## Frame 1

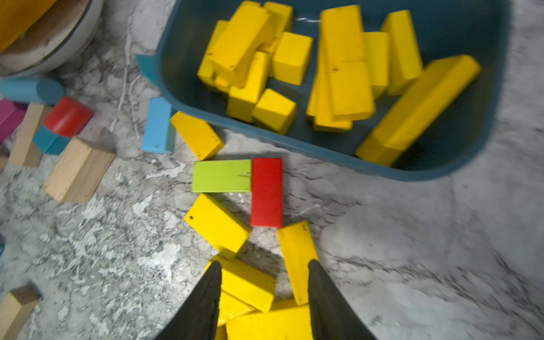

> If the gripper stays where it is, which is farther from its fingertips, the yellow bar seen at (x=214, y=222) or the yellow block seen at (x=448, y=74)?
yellow block
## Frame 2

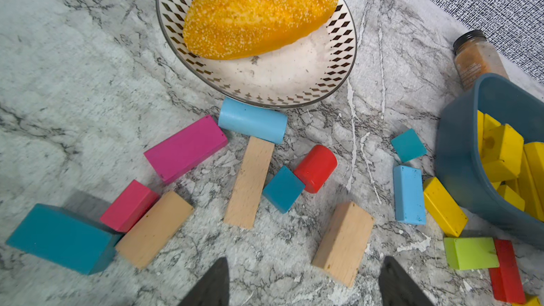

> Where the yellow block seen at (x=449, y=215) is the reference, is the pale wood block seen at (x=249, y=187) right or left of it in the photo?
left
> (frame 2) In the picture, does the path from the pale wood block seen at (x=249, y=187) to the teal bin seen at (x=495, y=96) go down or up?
up
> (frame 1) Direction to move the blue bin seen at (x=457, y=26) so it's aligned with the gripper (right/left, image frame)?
left
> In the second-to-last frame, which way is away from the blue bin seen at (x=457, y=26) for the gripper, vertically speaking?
down
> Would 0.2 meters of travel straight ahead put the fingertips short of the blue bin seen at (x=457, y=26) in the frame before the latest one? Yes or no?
No
